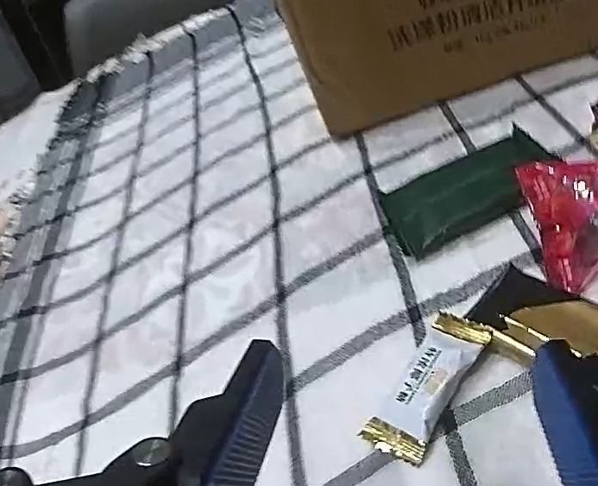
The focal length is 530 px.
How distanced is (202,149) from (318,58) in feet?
0.460

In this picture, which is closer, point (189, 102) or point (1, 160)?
point (189, 102)

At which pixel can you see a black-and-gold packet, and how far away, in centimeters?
(595,345), 16.2 centimeters

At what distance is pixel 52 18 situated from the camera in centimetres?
302.9

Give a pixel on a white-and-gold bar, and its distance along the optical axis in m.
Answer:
(427, 388), 0.181 m

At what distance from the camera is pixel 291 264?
10.59 inches

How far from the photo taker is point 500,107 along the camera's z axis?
0.978 feet

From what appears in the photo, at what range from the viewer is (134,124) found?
492mm

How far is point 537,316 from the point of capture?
181 millimetres

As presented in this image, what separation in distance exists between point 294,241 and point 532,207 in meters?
0.129

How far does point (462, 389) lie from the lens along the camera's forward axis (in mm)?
186

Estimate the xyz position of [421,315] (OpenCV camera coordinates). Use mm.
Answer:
(51, 31, 217)

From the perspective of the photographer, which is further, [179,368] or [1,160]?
[1,160]

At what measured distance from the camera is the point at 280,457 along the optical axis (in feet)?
0.641

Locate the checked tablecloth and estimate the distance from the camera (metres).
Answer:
[207, 181], 0.359 metres

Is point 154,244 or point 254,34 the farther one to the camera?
point 254,34

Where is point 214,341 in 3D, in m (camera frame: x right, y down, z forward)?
(-0.042, 0.047, 0.252)

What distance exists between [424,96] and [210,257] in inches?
6.40

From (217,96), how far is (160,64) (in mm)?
195

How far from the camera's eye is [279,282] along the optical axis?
26.4 centimetres
